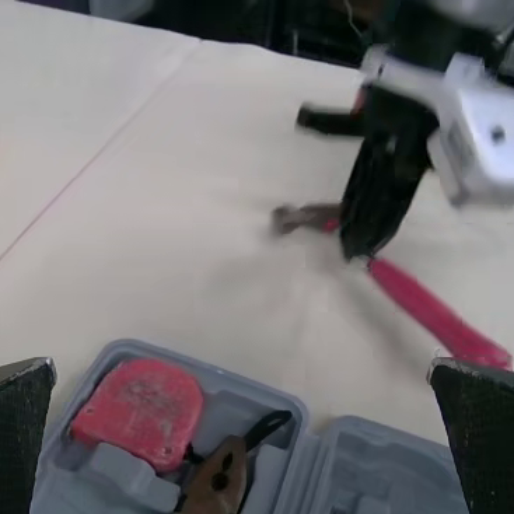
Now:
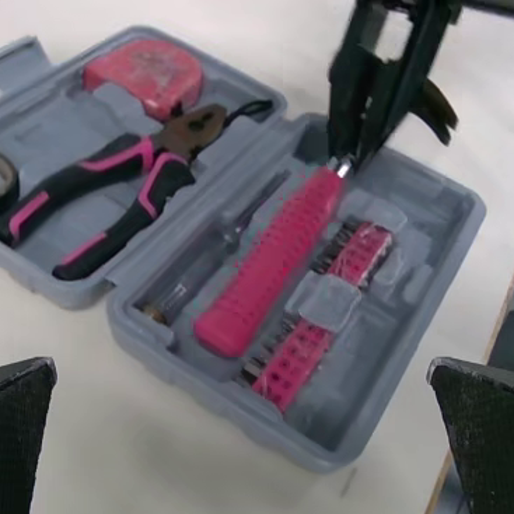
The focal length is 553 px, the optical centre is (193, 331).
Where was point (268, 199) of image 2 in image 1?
out of view
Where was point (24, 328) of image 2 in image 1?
out of view
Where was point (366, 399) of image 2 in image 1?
out of view
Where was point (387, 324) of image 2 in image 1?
out of view
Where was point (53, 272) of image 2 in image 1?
out of view
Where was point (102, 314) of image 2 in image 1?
out of view
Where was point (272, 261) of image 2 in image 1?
out of view
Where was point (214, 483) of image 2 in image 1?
out of view
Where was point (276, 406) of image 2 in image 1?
out of view
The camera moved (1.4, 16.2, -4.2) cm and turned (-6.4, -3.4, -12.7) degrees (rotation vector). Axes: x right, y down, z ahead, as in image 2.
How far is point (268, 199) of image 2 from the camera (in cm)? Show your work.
Match in image 1: out of view, so can't triangulate
Depth by eye ~ 28.8 cm
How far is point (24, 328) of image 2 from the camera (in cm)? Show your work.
Match in image 1: out of view, so can't triangulate
Depth by eye ~ 23.4 cm
